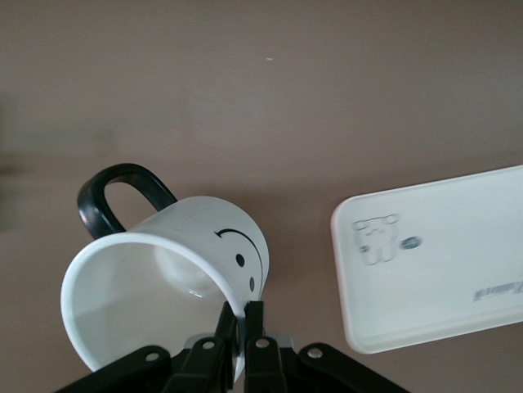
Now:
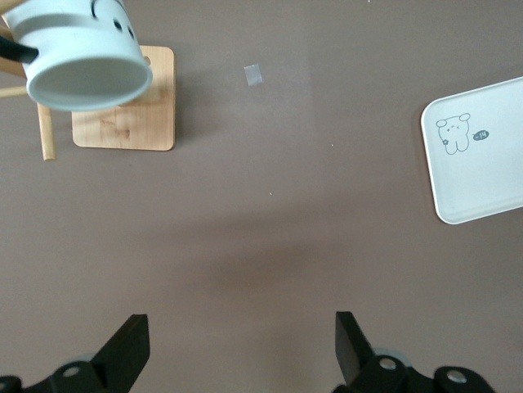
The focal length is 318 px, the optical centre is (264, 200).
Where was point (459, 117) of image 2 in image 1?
[384, 219]
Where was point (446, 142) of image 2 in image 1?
[365, 249]
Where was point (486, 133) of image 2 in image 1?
[417, 241]
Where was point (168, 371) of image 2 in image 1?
out of view
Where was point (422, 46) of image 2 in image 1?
[341, 123]
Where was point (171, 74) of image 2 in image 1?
out of view
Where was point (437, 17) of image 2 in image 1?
[363, 88]
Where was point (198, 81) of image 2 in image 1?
[27, 143]
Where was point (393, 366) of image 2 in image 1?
on the gripper
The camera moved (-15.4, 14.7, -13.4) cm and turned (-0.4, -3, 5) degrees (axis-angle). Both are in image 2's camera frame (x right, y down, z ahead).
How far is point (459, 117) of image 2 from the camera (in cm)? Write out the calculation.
Match in image 1: (384, 219)
Lens distortion: small
With the camera's turn undone = (384, 219) rotated by (0.4, 3, -5) degrees = (405, 206)
Parallax in y = 206 - 117 = 89 px
Pixels from centre = 206 - 200 = 6 px
Depth = (focal length * move down - pixels from centre * move ahead) / parallax = (318 * 14.7 - 6 * (-13.4)) / 89 = (4674.6 - (-80.4)) / 89 = 4755 / 89 = 53.4 cm
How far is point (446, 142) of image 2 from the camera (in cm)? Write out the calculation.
Match in image 1: (365, 249)
Lens distortion: small
With the camera's turn undone = (365, 249) rotated by (0.4, 3, -5) degrees = (387, 238)
Parallax in y = 238 - 142 = 96 px
Pixels from centre = 238 - 200 = 38 px
Depth = (focal length * move down - pixels from centre * move ahead) / parallax = (318 * 14.7 - 38 * (-13.4)) / 96 = (4674.6 - (-509.2)) / 96 = 5183.8 / 96 = 54.0 cm
